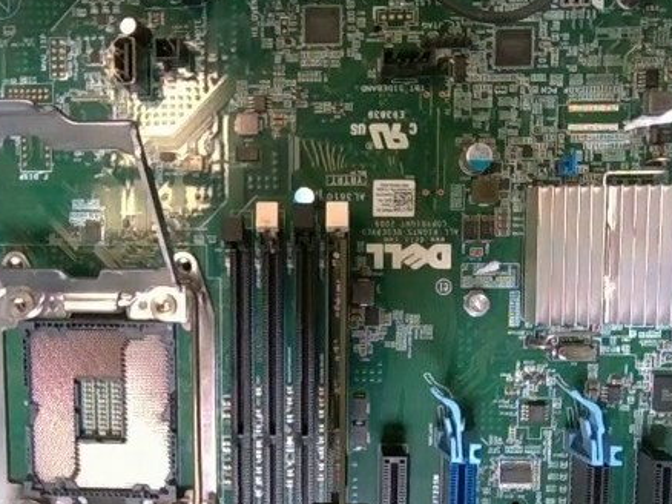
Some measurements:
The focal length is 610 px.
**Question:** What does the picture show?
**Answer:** It shows a close view of a green Dell computer motherboard with sockets, slots, chips and a silver heatsink.

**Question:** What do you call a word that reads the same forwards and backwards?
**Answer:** It's called a palindrome.

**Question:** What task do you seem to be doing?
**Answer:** I seem to be working on or inspecting a computer motherboard, perhaps to fit or remove a part.

**Question:** In three-dimensional space, how far apart are pixel column 72, row 88 and pixel column 218, row 60?
**Answer:** approximately 48 mm

**Question:** Calculate the distance from the square metal socket seen at column 105, row 411 to pixel column 16, row 252.
**Answer:** approximately 60 mm

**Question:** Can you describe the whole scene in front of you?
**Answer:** I'm looking at a green circuit board that fills the view, with an open processor socket at the lower left and a row of long memory slots beside it. A ribbed silver heatsink sits on the right, and expansion slots with blue latches are near the bottom. White printing, including an upside-down Dell logo, is visible around the middle.

